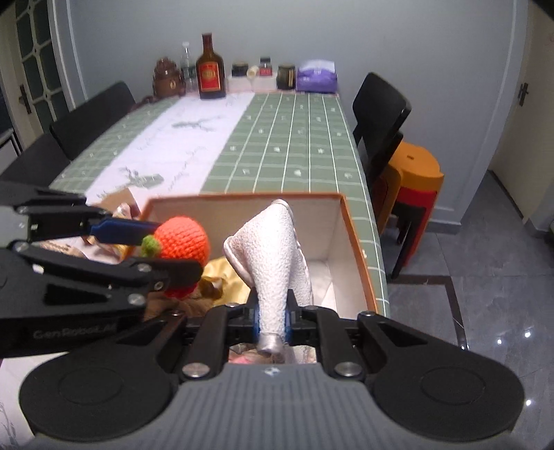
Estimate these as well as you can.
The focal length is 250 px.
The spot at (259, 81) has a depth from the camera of 85.3 centimetres.
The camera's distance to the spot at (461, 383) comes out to 4.2 centimetres.
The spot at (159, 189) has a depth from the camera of 46.7 centimetres.
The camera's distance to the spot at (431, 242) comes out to 132.3 centimetres.
